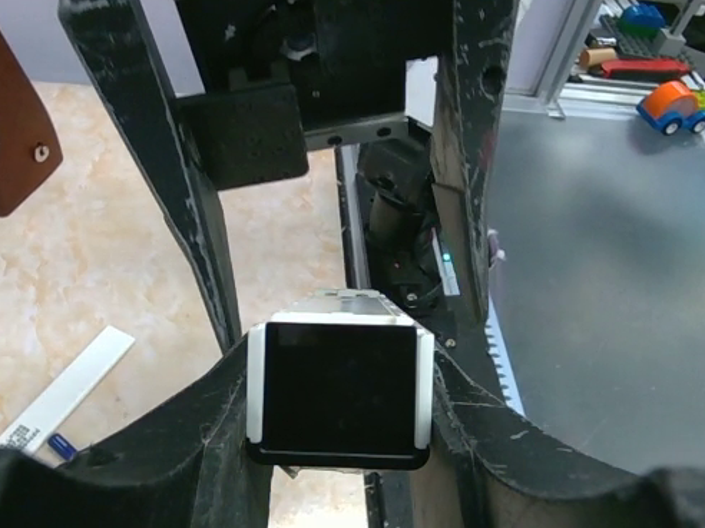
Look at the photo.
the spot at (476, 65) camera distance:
186 mm
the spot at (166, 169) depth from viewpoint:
189 mm
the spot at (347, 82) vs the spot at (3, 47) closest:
the spot at (347, 82)
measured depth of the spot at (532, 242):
664 mm
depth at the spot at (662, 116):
830 mm
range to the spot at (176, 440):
81 mm
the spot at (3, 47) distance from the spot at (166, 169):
444 mm
